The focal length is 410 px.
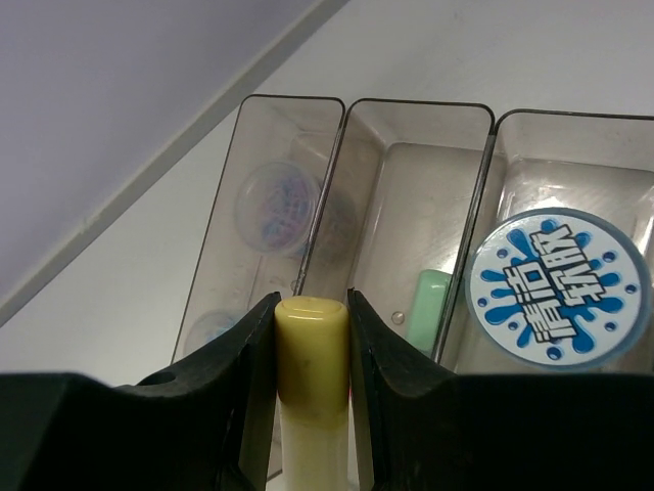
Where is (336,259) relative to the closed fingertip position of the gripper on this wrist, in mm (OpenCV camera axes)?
(10, -13, 95)

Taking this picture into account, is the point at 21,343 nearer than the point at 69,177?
No

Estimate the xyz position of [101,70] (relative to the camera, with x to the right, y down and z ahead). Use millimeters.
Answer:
(-171, -134, 300)

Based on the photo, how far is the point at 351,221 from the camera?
24.9cm

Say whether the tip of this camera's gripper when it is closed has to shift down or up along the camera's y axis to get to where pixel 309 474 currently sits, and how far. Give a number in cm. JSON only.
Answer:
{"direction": "down", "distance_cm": 5.3}

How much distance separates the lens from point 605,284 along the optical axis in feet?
0.48

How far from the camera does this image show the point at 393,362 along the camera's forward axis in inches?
3.26

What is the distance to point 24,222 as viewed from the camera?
39.6cm

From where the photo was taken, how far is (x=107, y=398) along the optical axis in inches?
1.49

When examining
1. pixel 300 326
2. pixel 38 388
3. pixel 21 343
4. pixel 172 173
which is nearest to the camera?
pixel 38 388

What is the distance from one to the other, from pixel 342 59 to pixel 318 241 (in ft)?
0.53

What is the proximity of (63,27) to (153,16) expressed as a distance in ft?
0.19

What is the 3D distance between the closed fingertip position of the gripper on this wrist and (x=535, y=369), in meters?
0.09

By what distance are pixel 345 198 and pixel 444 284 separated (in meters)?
0.07

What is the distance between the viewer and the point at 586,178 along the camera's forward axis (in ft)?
0.70

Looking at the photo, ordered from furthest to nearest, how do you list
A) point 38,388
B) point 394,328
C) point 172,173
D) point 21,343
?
point 21,343, point 172,173, point 394,328, point 38,388

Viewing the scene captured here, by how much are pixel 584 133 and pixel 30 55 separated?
0.34 m

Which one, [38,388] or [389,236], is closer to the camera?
[38,388]

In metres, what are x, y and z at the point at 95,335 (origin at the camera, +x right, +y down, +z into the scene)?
(-0.224, 0.083, 0.385)

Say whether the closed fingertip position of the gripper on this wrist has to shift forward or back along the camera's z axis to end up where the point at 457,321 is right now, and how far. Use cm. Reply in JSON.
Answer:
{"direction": "forward", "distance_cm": 6.9}

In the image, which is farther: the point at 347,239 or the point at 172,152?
the point at 172,152

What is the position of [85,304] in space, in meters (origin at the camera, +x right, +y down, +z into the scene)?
(-0.243, 0.056, 0.400)

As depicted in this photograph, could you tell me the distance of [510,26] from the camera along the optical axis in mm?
248

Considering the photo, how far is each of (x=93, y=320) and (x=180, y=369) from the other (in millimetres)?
371

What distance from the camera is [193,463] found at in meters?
0.06

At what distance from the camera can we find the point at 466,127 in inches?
8.94

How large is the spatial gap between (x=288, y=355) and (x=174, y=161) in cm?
32.0
